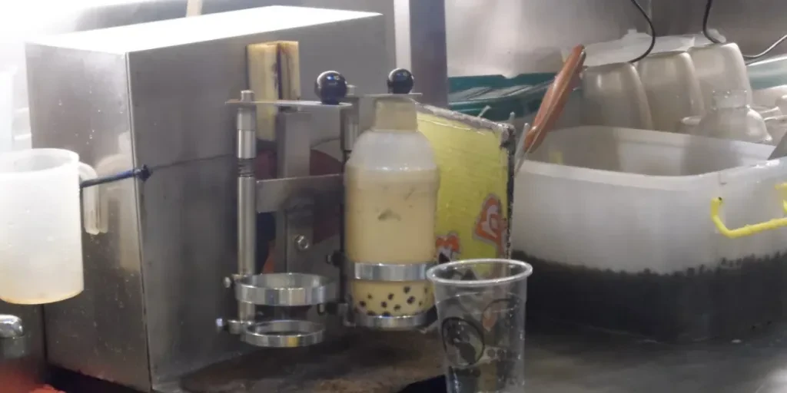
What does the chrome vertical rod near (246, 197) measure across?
0.02 m
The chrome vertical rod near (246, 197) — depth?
1.49 m
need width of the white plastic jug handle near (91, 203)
0.02 m
